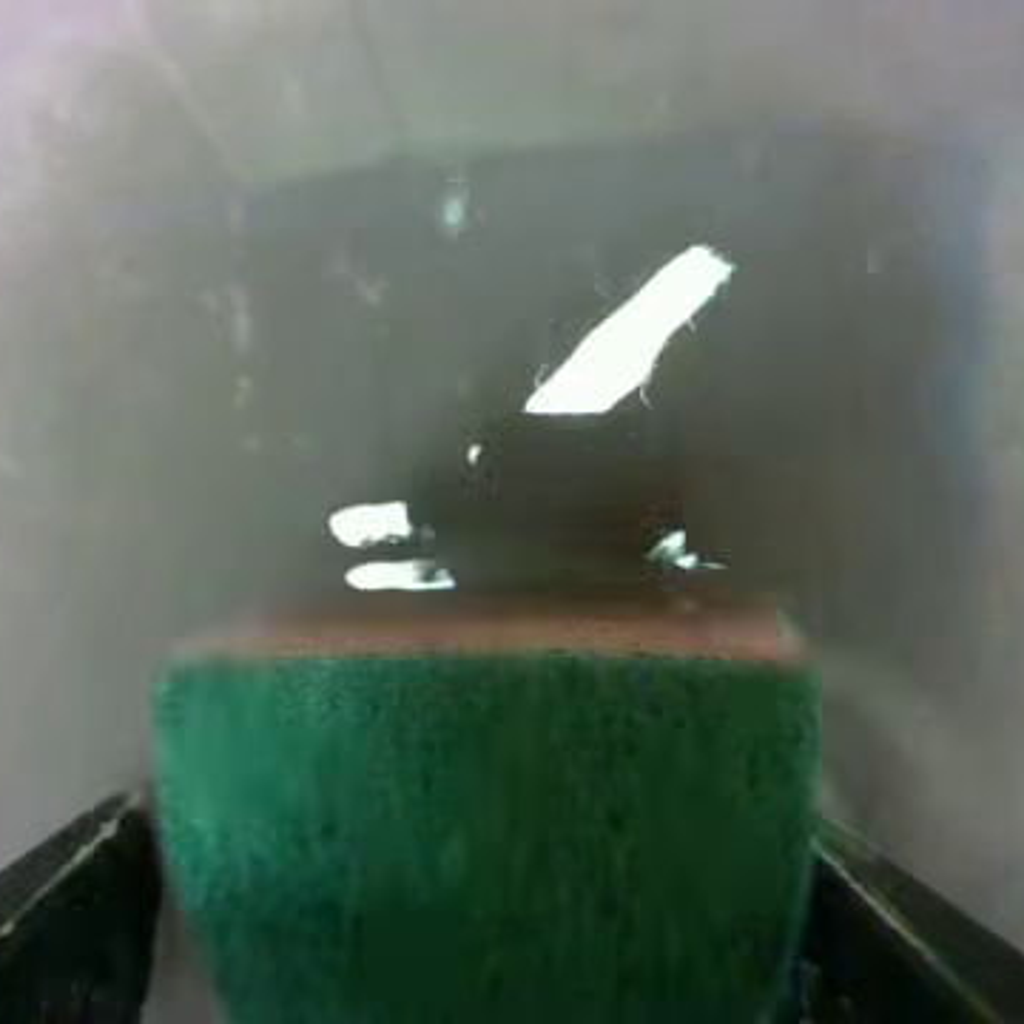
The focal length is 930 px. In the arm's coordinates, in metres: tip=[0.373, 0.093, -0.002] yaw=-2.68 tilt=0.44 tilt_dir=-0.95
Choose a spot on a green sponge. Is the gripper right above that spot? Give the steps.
Green sponge: pixel (484, 814)
Spot straight below the gripper: (447, 847)
Offset right in the image ≈ 0.005 m
Offset up in the image ≈ 0.012 m
Image right, in the arm's axes = (cos(yaw), sin(yaw)) = (cos(-2.68), sin(-2.68)) = (-0.895, -0.445)
Image up, in the arm's axes = (-sin(yaw), cos(yaw)) = (0.445, -0.895)
Move = offset right × image right + offset up × image up = 0.005 × (-0.895, -0.445) + 0.012 × (0.445, -0.895) = (0.001, -0.013) m
Goal = tip + move = (0.373, 0.093) + (0.001, -0.013) = (0.374, 0.080) m
Length of the move = √(0.001² + (-0.013)²) = 0.013 m
Lined up (within 0.02 m)? 0.013 < 0.02, so yes
